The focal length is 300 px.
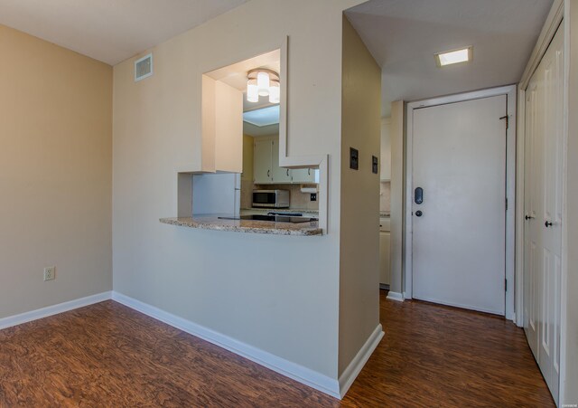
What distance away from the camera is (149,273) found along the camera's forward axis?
8.87 feet

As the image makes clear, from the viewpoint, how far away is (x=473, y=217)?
2.84 metres

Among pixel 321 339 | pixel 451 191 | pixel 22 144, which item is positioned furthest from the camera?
pixel 451 191

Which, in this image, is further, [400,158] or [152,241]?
[400,158]

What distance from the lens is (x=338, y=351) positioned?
1.66 metres

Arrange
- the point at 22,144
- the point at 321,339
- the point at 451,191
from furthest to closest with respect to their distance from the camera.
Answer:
the point at 451,191
the point at 22,144
the point at 321,339

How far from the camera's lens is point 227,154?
8.30 feet

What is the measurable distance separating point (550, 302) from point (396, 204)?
1.65 metres

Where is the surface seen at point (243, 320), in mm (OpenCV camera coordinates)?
(-316, 808, 2049)

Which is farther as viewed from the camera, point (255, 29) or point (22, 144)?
point (22, 144)

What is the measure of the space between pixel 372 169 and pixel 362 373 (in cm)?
136

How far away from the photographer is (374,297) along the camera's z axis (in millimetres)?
2256

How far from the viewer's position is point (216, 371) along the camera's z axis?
1.84m

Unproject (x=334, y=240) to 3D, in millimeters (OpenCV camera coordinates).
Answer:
(258, 204, 1669)

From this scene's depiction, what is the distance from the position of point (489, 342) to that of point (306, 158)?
198 cm

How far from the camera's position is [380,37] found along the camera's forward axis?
1897 millimetres

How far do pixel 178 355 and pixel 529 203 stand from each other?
2.76m

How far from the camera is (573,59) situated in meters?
1.30

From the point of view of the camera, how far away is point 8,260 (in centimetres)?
242

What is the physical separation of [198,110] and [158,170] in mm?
692

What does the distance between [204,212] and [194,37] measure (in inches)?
56.8

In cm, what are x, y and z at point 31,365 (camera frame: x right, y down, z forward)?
(-163, 102, 186)
